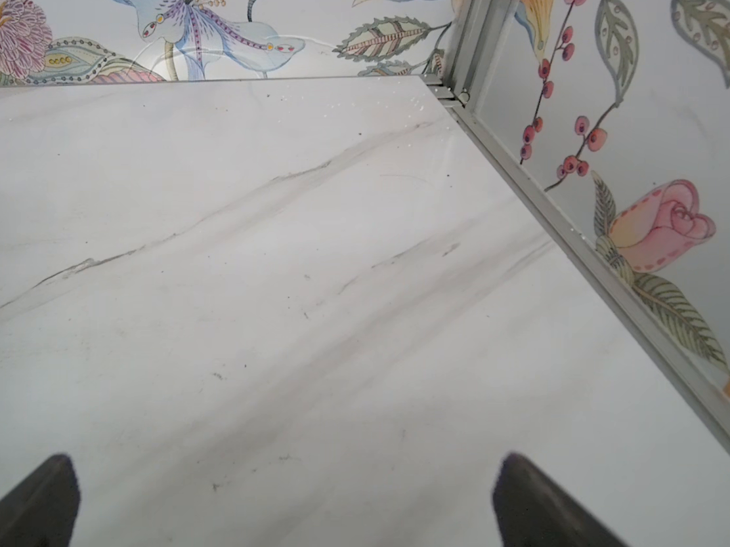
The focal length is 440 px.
Please tell me the depth of the surface at <189, 374> as seen from the camera.
Roughly 19.8 centimeters.
Please tell me the depth of the surface at <320, 165> as seen from the camera.
Roughly 32.2 centimeters.
Please tell me the depth of the surface at <555, 111> as seen from the camera.
Roughly 40.6 centimeters.
